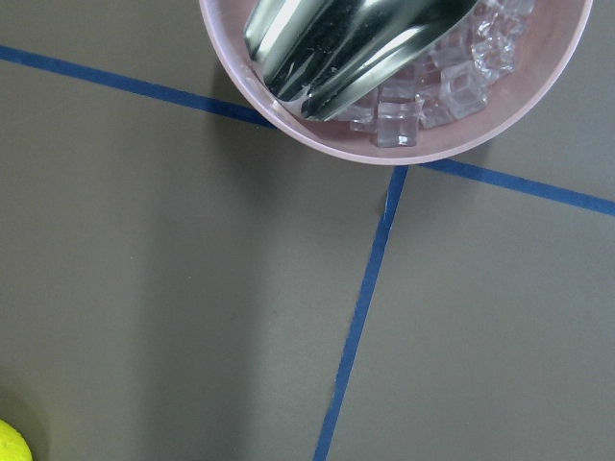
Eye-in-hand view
Is the gap between the camera and the spot at <481, 60> smaller than 20 cm?
no
What's the straight distance from the spot at <481, 60> over to the spot at <12, 293> (centimeters)? A rough figure will do.
37 cm
Compute the norm of the vector from the spot at <363, 157> to the spot at <513, 181>. Answer in centimeters. A rough figure will do.
15 cm
